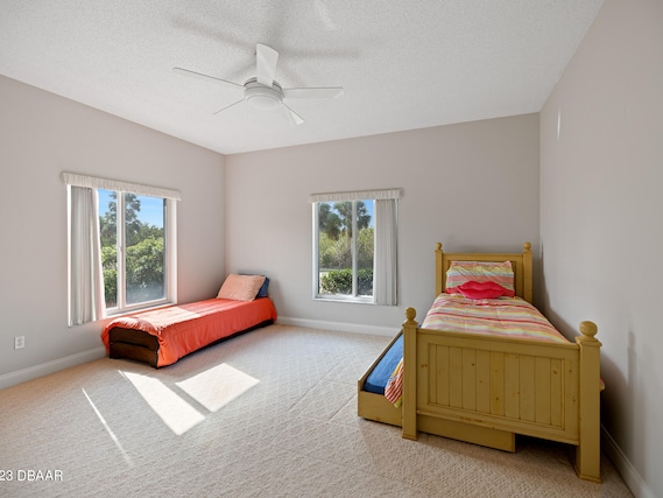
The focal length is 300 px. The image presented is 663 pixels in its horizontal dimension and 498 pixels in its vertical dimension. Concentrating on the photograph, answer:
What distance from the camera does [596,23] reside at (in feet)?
5.97

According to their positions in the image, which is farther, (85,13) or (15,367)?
(15,367)

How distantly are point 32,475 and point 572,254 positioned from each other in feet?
12.3

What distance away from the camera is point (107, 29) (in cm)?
207

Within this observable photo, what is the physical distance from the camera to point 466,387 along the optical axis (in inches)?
67.8

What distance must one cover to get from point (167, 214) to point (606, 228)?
464 centimetres

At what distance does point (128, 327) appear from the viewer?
3.15 m

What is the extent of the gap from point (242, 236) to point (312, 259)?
1.31m

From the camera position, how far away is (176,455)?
179cm

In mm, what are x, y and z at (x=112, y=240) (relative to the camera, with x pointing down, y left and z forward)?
(-93, 2530, 3556)

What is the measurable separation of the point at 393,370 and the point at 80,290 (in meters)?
3.20

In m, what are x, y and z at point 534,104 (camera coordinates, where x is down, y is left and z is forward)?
(-1.51, -2.13, 3.01)

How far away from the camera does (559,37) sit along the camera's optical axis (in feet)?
6.63

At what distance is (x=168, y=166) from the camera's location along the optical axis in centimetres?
407

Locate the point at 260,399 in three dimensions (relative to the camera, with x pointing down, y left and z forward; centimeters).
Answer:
(120, 56, 240)

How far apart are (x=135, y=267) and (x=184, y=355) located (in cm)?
140

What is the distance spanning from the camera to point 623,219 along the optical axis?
1.53 metres

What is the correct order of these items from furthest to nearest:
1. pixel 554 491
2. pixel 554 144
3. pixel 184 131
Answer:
pixel 184 131
pixel 554 144
pixel 554 491

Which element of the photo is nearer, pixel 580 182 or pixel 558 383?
pixel 558 383

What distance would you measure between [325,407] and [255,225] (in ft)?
10.4

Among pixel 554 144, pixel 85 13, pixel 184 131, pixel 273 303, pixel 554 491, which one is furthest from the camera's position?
pixel 273 303

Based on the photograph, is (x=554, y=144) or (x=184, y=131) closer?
(x=554, y=144)

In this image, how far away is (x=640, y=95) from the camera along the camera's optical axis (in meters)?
1.37
